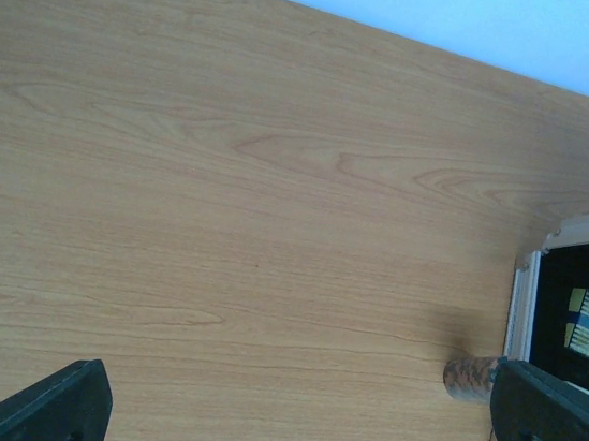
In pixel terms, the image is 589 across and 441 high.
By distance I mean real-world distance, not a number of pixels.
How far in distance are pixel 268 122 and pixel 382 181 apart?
5.30 inches

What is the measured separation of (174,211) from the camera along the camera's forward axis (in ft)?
1.226

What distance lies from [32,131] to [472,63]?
1.694 ft

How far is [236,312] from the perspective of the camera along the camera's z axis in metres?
0.359

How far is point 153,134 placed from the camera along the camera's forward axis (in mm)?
393

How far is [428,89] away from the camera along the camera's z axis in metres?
0.516

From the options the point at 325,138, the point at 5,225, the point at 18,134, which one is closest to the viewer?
the point at 5,225

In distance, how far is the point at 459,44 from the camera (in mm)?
544

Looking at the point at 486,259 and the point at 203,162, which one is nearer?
the point at 203,162

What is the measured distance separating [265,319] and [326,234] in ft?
0.336

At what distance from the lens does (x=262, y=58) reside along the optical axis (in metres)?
0.459

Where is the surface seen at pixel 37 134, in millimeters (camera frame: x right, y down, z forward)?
(-222, -74, 363)

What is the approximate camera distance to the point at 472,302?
43.2cm

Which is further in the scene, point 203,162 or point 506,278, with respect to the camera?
point 506,278

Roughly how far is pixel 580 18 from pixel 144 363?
59.4 cm

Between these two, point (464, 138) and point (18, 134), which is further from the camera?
point (464, 138)

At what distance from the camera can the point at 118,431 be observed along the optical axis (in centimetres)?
30.4

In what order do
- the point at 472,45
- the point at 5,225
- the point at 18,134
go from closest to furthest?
the point at 5,225, the point at 18,134, the point at 472,45

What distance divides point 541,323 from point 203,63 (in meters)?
0.434

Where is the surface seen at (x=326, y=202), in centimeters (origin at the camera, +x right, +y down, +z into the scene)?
(3.2, -1.8, 42.2)

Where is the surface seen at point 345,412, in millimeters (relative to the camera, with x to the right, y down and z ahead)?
(45, 167, 357)

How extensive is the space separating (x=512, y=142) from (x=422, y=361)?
309 millimetres

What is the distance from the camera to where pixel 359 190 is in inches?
17.22
